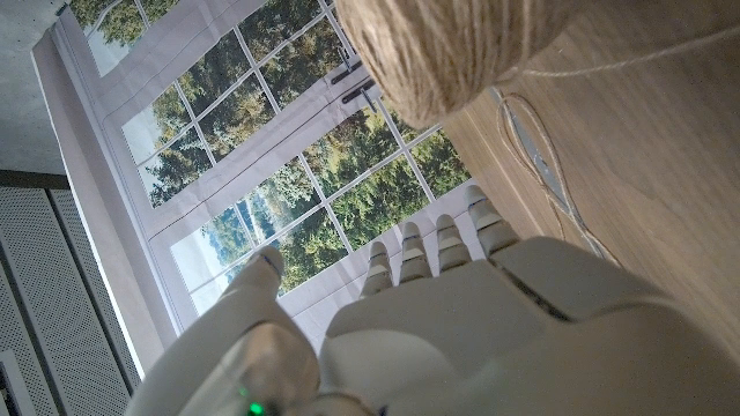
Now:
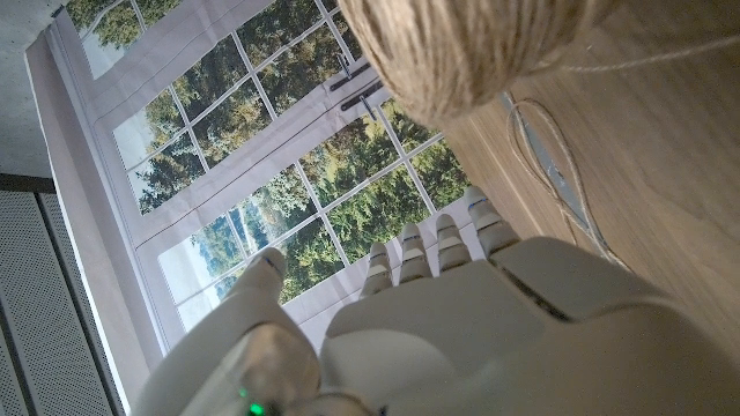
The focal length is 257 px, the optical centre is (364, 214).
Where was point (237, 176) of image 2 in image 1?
[243, 169]
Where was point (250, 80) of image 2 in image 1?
[253, 75]
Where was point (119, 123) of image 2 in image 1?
[127, 119]
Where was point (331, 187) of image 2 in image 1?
[334, 178]
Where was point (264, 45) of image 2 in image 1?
[265, 40]
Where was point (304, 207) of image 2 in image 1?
[309, 197]
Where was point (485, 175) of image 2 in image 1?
[480, 163]
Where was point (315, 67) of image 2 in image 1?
[316, 61]
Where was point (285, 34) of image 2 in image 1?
[285, 28]
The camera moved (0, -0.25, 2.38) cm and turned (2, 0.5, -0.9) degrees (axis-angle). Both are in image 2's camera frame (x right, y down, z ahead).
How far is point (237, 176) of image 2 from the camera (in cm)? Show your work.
Match in image 1: (243, 169)
Lens distortion: small
Corrected for the turn = (243, 169) rotated by (-2, -0.5, 0.9) degrees = (242, 176)
Shift in x = 242 - 237 = 5 px, too small to triangulate
Estimated depth: about 58.0 cm
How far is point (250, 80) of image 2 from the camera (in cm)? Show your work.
Match in image 1: (253, 75)
Lens distortion: small, but non-square pixels can throw off triangulation
Estimated depth: about 58.1 cm
